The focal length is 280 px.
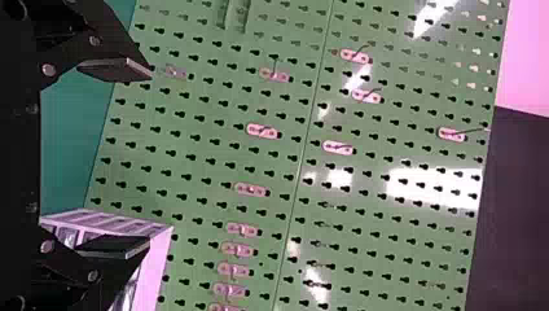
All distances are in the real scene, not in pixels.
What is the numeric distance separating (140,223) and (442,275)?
77.0 cm

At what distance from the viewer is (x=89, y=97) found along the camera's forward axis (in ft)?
2.00

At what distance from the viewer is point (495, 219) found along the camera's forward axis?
799 millimetres

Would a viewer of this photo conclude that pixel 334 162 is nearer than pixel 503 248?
Yes

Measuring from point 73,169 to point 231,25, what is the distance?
1.666ft

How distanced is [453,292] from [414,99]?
521 mm

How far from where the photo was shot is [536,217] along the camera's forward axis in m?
0.81

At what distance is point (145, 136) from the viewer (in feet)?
2.27

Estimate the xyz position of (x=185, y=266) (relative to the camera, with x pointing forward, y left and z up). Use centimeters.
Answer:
(67.9, 21.5, -26.5)

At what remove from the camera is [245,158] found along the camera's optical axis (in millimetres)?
706

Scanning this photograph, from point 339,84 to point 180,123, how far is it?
1.388 feet

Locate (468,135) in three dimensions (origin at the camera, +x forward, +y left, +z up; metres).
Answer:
(0.753, -0.528, 0.060)

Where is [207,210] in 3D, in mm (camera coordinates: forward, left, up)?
(691, 163, -131)

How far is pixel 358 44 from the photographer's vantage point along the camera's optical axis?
74.8 cm

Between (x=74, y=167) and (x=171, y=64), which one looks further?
(x=171, y=64)

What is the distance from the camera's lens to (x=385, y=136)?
0.74 m

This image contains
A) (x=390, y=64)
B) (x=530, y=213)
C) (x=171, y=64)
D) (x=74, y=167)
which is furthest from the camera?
(x=530, y=213)

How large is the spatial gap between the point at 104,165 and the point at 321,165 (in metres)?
0.54

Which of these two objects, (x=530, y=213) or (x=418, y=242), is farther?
(x=530, y=213)

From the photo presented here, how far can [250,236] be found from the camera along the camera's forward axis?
27.34 inches

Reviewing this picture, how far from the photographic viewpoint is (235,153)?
0.70 meters

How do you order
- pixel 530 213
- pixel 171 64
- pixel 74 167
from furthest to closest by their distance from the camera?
pixel 530 213, pixel 171 64, pixel 74 167

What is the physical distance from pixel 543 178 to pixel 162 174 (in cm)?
108.2
